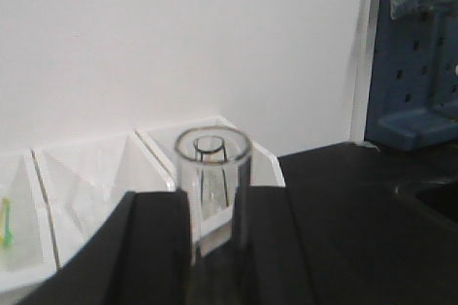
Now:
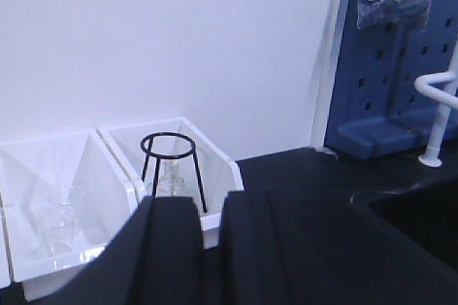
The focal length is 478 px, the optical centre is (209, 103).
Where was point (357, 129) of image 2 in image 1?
[398, 122]
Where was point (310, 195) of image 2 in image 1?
[352, 189]
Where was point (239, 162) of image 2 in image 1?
[279, 158]
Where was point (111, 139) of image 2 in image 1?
[149, 139]
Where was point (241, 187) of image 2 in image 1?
[282, 182]
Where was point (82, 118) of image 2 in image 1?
[121, 120]
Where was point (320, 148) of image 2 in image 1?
[361, 142]
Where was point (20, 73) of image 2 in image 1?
[60, 76]
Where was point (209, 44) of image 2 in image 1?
[241, 41]
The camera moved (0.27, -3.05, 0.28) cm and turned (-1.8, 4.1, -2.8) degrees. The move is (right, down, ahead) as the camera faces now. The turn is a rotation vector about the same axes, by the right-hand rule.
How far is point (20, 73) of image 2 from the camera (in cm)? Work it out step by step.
Same point in image 1: (60, 76)
Lens distortion: small
Without the rotation = (60, 76) rotated by (1.8, -4.1, 2.8) degrees = (23, 52)
Disparity in y = 52 - 73 = -21 px
Pixels from centre = 52 - 103 = -51 px
Depth = (focal length · move down - pixels from centre · move ahead) / disparity = (478 · (-3.05) - (-51) · 0.28) / (-21) = (-1457.9 - (-14.28)) / (-21) = -1443.62 / (-21) = 68.7 cm
